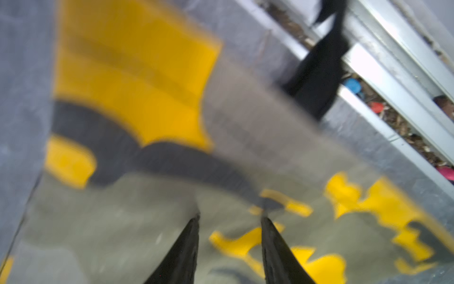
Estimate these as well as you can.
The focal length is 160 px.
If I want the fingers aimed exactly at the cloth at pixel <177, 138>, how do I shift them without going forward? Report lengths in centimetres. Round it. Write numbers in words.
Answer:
left: three centimetres, then up: five centimetres
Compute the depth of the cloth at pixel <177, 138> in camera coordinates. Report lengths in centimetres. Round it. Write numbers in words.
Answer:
eight centimetres
